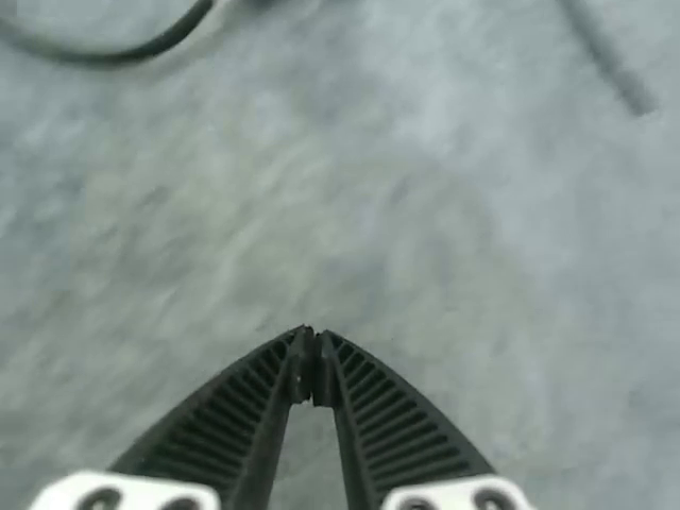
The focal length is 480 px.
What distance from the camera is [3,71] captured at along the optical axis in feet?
0.366

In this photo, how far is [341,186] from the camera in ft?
0.509

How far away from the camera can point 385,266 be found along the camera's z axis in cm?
16.1

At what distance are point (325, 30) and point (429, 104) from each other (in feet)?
0.150

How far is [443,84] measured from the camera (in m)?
0.179

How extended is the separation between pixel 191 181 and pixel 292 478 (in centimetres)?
9.0

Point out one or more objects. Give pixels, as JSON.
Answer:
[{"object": "black cord", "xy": [109, 55]}]

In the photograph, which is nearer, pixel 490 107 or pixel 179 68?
pixel 179 68

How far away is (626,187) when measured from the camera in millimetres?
235

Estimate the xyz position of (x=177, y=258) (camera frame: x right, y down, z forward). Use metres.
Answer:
(-0.047, 0.001, 0.130)

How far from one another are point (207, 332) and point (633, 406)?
0.204 m

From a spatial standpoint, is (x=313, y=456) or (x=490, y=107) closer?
(x=313, y=456)

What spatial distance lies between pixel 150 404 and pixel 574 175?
0.626ft

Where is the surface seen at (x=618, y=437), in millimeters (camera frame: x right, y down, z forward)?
(123, 83, 221)

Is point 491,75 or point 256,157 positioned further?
point 491,75

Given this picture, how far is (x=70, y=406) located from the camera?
117 mm

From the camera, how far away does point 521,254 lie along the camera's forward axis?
0.635 ft

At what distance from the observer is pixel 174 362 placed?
4.96 inches
